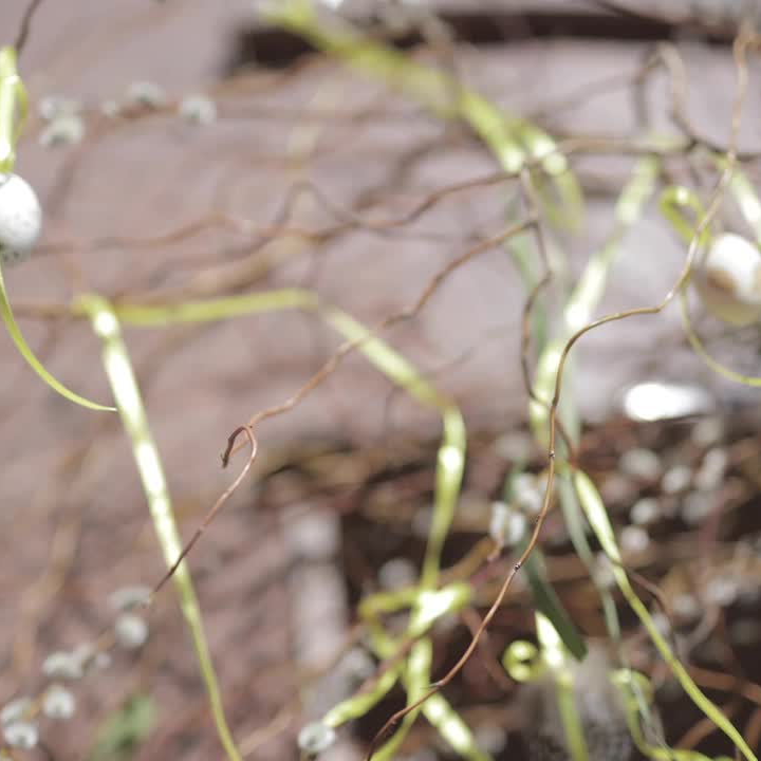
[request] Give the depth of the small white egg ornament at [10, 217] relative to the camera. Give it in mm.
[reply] 449
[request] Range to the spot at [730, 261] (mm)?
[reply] 486
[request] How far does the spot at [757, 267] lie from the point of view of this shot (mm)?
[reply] 487
